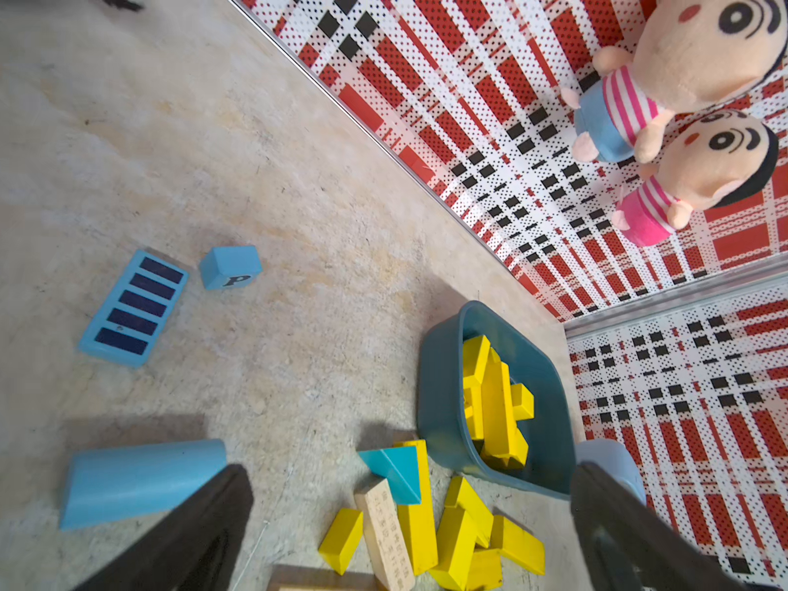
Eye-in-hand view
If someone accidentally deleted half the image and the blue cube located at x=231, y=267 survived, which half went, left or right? right
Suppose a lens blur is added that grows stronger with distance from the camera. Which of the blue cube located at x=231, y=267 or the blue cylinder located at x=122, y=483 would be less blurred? the blue cylinder
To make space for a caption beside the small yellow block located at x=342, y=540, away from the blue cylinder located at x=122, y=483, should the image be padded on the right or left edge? right
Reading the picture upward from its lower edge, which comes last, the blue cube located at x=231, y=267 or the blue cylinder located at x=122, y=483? the blue cube
